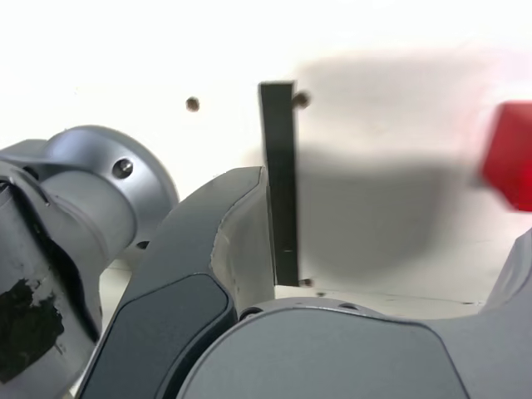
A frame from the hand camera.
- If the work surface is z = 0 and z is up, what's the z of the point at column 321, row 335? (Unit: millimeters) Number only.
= 144
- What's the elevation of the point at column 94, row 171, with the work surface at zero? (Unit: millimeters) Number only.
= 24
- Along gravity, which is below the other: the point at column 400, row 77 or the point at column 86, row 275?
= point at column 400, row 77
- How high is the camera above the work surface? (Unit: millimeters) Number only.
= 182
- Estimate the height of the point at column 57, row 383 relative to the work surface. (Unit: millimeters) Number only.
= 114
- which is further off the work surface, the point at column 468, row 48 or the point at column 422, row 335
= point at column 422, row 335
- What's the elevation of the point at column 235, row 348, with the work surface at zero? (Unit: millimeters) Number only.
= 148
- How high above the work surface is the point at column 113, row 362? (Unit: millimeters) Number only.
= 152
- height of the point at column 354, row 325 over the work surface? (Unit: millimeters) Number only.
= 142
